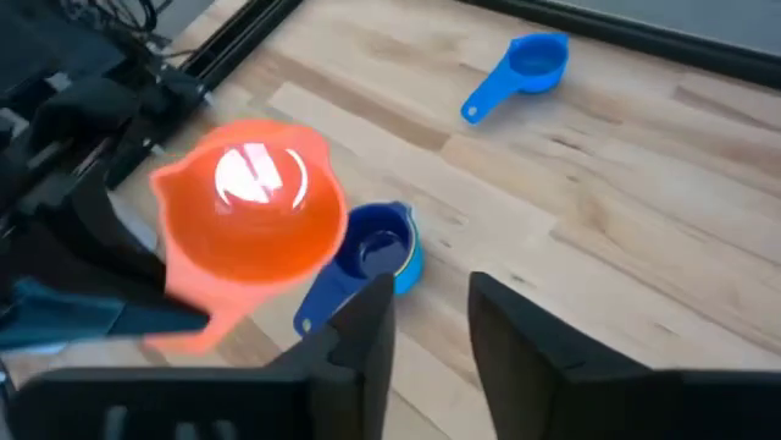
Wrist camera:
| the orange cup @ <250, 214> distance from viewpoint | 172 millimetres |
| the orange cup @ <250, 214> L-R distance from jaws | 74 millimetres left |
